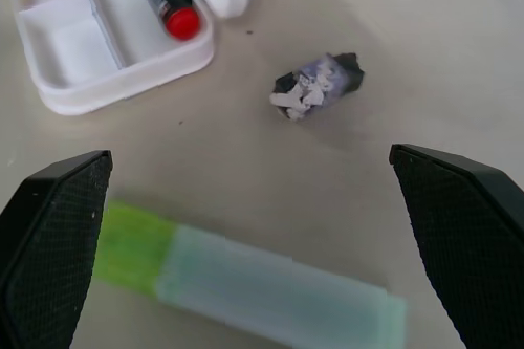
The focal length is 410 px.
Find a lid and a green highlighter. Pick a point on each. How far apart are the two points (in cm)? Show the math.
Lid: at (489, 245), depth ≈ 6.6 cm
Green highlighter: at (345, 321), depth ≈ 13.7 cm
Offset in the image plane ≈ 4.6 cm
Depth offset = 13.7 − 6.6 = 7.1 cm
Total distance = √(offset in the image plane² + depth offset²) = √(4.6² + 7.1²) = 8.5 cm
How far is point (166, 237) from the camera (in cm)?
15.5
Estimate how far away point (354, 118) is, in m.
0.18
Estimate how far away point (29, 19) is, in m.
0.21
